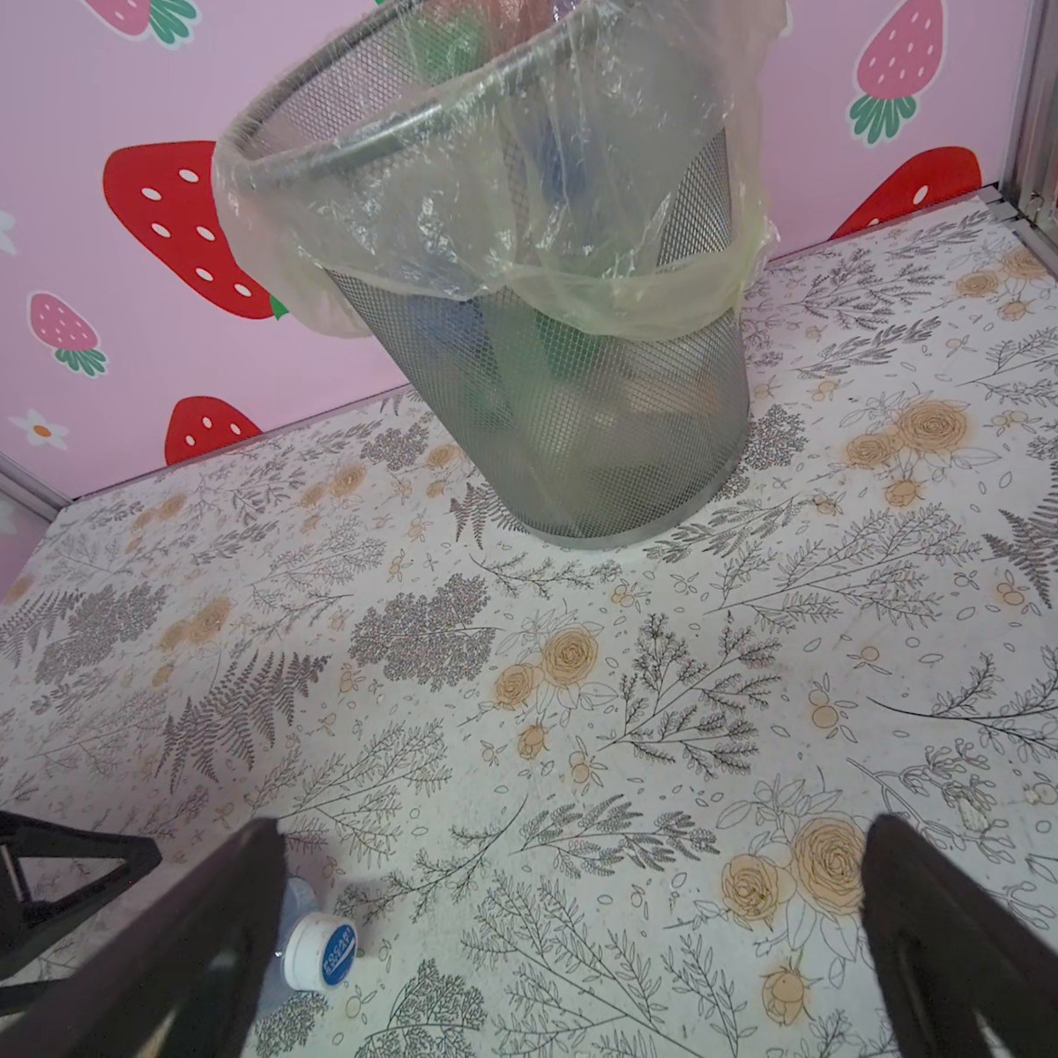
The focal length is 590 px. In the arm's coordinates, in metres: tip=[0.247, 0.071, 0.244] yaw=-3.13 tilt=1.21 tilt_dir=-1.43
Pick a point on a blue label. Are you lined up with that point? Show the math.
Blue label: at (339, 953)
Where the gripper would land if it went straight down: (755, 1002)
Gap right in the image ≈ -0.204 m
Gap up in the image ≈ 0.021 m
Image right, in the arm's axes = (cos(yaw), sin(yaw)) = (cos(-3.13), sin(-3.13)) = (-1.000, -0.012)
Image up, in the arm's axes = (-sin(yaw), cos(yaw)) = (0.012, -1.000)
Move = gap right · image right + gap up · image up = -0.204 · (-1.000, -0.012) + 0.021 · (0.012, -1.000) = (0.204, -0.019) m
New position = tip + move = (0.247, 0.071) + (0.204, -0.019) = (0.451, 0.052) m
Length of the move = √(0.204² + (-0.019)²) = 0.205 m
Lined up (within 0.02 m)? 0.205 ≥ 0.02, so no
